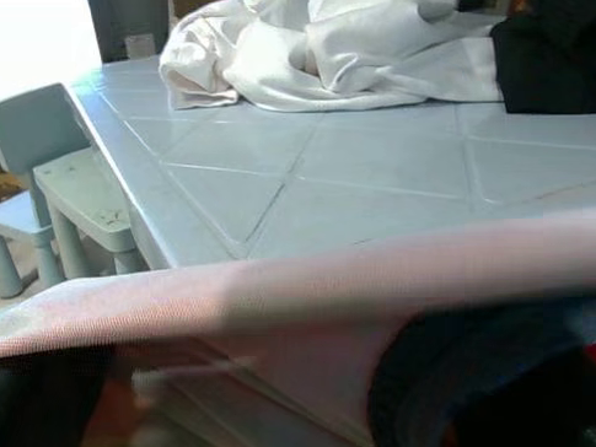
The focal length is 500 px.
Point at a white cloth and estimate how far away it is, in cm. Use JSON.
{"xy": [293, 47], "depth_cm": 45.3}
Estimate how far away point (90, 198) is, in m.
0.980
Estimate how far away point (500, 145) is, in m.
0.358
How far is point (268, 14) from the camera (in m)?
0.496
